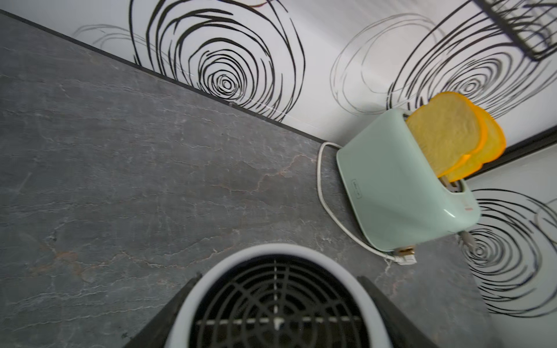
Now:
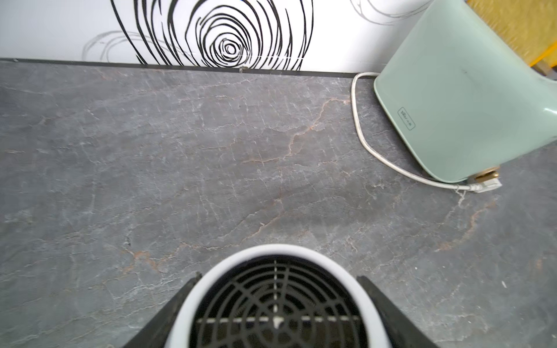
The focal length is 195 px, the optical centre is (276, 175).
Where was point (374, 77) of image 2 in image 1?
[338, 149]
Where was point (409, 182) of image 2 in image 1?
[351, 242]
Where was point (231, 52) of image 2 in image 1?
[227, 87]
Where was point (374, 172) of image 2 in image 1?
[325, 227]
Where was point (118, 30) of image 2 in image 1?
[125, 29]
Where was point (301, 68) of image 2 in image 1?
[282, 121]
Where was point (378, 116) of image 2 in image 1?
[335, 180]
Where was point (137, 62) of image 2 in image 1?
[132, 61]
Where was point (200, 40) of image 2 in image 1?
[202, 67]
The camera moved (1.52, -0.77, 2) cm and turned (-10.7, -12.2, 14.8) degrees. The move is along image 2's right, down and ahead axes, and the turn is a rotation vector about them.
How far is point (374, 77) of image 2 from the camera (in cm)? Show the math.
Same point in image 1: (338, 149)
Lens distortion: small, but non-square pixels can throw off triangulation
Depth by eye: about 42.0 cm
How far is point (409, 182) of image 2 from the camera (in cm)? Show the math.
Same point in image 1: (351, 242)
Lens distortion: small
Corrected for the turn = (351, 242) rotated by (10.7, 12.2, -14.8) degrees = (411, 181)
Disparity in x = 411 - 409 = 2 px, too small to triangulate
Depth by eye: about 33.2 cm
